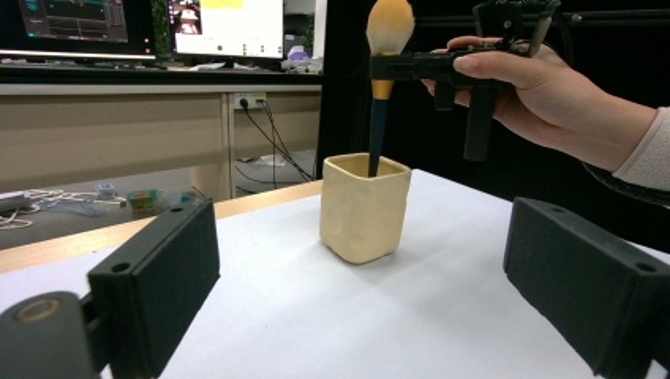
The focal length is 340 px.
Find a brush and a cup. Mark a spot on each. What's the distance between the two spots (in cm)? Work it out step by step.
Brush: at (389, 30), depth ≈ 32.8 cm
Cup: at (364, 201), depth ≈ 36.0 cm
Difference across the image ≈ 16.6 cm
Depth difference = 36.0 − 32.8 = 3.2 cm
Straight-line distance = √(difference across the image² + depth difference²) = √(16.6² + 3.2²) = 16.9 cm
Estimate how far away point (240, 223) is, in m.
0.478
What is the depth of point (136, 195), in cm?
181.1
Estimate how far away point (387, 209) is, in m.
0.381
